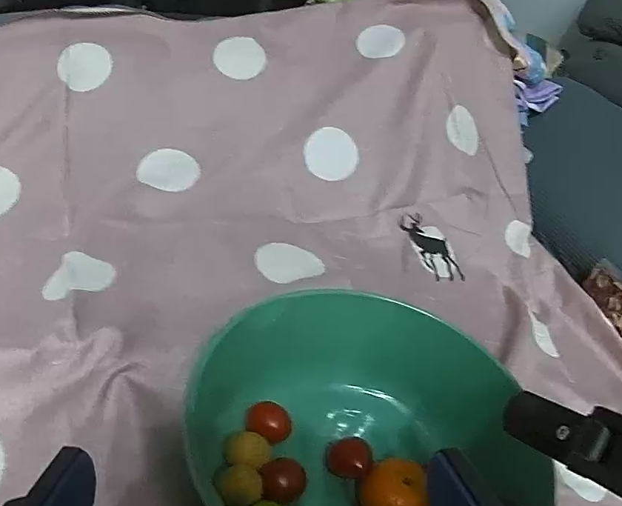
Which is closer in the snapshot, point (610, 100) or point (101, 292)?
point (101, 292)

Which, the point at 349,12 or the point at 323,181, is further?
the point at 349,12

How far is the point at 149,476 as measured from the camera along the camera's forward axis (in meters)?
0.197

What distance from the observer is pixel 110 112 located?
475 mm

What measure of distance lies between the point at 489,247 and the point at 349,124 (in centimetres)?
24.2

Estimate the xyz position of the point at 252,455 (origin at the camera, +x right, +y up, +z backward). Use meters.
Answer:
(-0.032, -0.113, -0.234)

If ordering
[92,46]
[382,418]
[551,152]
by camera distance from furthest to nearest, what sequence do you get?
[551,152], [92,46], [382,418]

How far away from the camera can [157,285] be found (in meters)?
0.350

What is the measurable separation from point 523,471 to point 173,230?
1.175 feet

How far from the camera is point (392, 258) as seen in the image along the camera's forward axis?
1.656 ft

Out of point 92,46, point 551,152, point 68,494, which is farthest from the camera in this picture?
point 551,152

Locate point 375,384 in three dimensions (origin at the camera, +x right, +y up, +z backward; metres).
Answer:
(0.047, -0.091, -0.308)

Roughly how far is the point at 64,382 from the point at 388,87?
1.680ft

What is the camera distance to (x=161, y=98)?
50.8cm

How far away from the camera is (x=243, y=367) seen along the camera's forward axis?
25.9 cm

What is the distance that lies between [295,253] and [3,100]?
37.8 centimetres

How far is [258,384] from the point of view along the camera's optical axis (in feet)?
0.902

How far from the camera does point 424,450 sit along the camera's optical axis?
0.926ft

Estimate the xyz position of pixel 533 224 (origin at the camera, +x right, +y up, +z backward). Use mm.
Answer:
(342, 54, -643)

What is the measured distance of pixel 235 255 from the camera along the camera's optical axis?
0.423 metres

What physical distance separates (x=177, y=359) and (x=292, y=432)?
0.285 ft

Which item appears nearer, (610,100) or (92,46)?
(92,46)

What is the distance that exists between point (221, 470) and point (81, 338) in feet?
0.397
